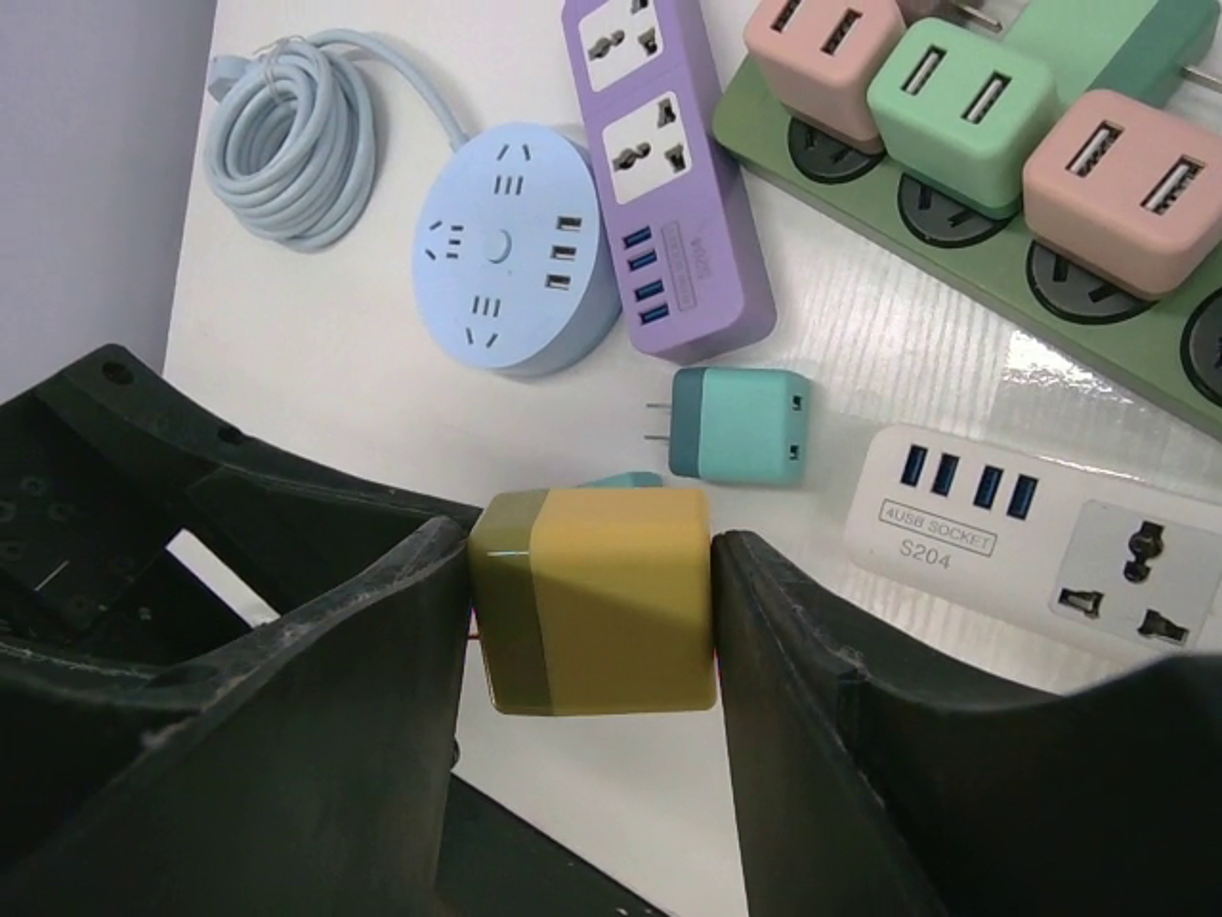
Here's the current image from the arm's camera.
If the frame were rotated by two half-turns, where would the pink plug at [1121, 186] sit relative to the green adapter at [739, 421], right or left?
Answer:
right
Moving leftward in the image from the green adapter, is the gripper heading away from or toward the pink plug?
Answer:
away from
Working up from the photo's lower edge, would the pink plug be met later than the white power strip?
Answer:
yes
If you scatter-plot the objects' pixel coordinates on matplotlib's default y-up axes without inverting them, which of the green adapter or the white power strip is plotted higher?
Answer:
the white power strip
